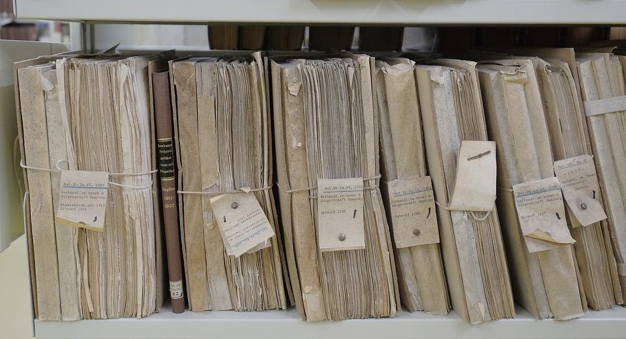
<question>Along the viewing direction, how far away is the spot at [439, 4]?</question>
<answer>0.920 m</answer>
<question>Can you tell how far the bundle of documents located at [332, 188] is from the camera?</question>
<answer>0.939 m</answer>
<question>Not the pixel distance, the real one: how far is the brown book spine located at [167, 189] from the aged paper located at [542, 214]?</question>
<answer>0.495 m</answer>
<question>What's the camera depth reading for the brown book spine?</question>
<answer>0.966 m</answer>
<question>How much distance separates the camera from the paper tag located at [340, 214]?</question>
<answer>0.939 m</answer>
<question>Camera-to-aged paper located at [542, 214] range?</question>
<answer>0.947 m</answer>
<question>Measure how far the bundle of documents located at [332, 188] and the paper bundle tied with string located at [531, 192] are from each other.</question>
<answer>0.261 m</answer>
